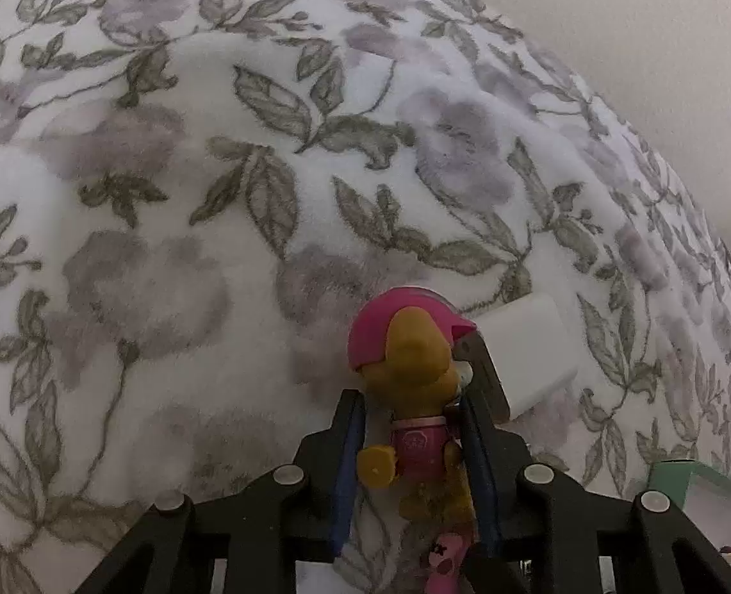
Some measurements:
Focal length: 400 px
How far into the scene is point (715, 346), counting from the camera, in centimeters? 24.1
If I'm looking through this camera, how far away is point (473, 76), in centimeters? 21.2
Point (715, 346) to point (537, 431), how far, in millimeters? 242
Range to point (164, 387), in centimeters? 11.8
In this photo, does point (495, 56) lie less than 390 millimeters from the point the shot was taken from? yes
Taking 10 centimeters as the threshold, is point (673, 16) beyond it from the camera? yes
